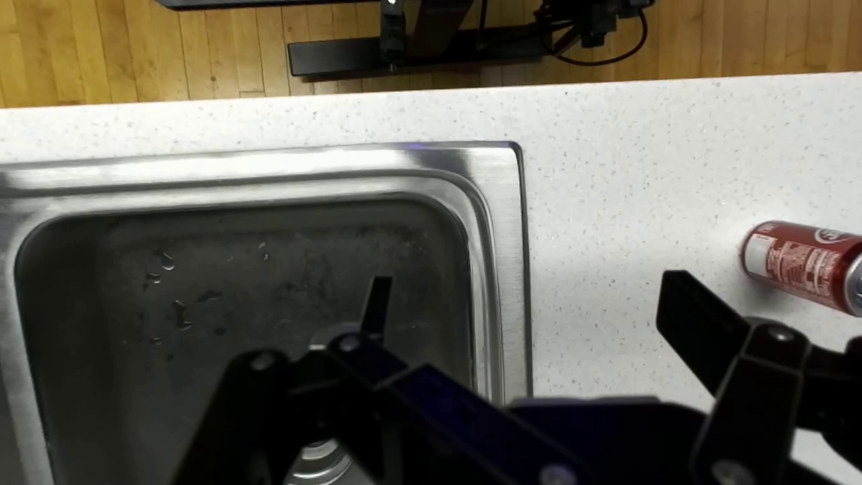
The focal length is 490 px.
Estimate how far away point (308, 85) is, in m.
1.253
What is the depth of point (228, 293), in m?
0.523
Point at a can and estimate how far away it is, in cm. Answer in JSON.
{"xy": [802, 263], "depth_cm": 36.5}
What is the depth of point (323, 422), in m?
0.110
